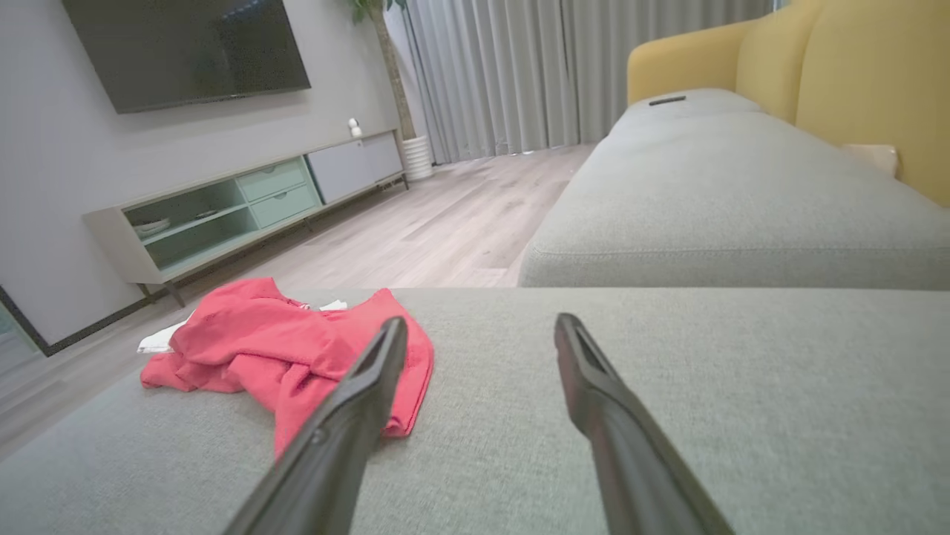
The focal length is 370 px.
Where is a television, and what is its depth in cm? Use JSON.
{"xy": [179, 53], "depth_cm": 178.4}
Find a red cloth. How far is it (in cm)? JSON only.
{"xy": [275, 350], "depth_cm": 30.3}
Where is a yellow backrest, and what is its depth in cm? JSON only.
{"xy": [876, 67], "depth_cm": 65.6}
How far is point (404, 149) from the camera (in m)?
3.160
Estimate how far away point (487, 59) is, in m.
3.334
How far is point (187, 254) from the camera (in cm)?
176.4
